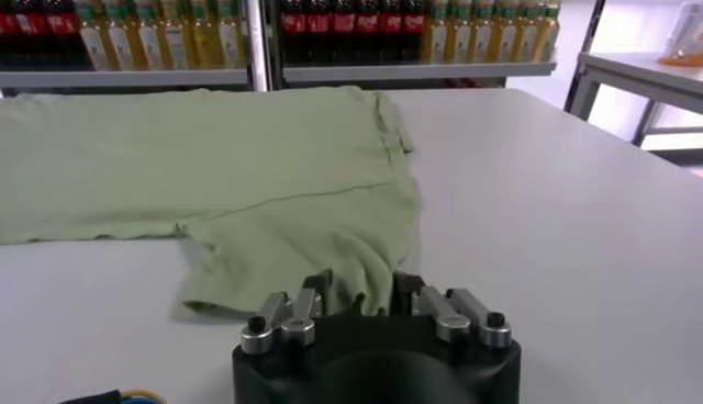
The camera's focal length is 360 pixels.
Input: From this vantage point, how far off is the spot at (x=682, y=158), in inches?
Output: 84.2
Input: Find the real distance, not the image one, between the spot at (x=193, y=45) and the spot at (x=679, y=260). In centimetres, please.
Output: 114.8
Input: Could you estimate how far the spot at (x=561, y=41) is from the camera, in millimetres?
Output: 1665
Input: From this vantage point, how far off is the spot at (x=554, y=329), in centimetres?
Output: 20.0
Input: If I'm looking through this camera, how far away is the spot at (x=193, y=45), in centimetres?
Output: 102.4
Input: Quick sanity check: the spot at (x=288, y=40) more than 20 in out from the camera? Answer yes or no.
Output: Yes.
